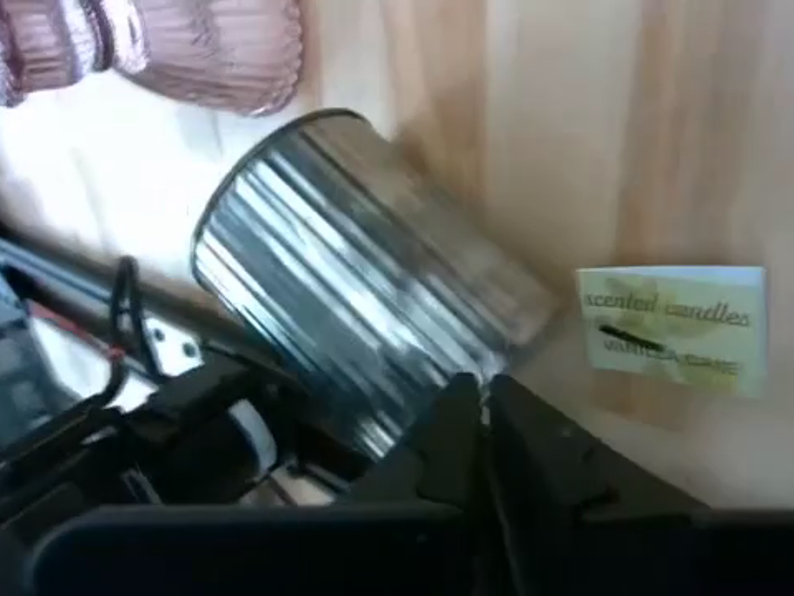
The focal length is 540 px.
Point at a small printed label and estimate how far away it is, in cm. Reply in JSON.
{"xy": [670, 323], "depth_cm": 17.9}
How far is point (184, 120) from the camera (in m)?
0.27
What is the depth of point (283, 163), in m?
0.16
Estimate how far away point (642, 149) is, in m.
0.16
